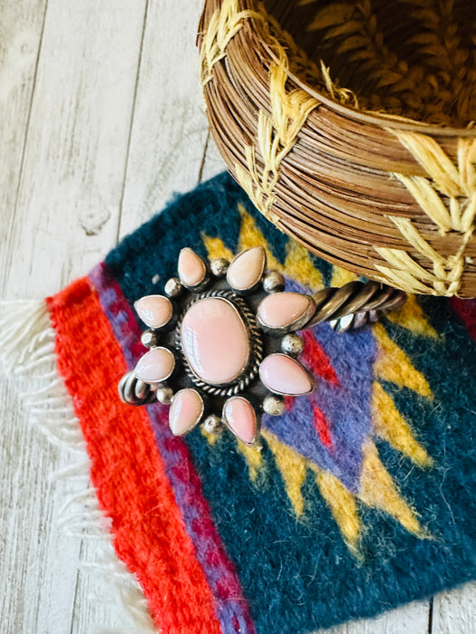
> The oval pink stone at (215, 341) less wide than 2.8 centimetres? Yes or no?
Yes.
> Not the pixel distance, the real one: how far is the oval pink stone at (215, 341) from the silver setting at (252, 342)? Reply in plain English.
Approximately 1.0 centimetres.
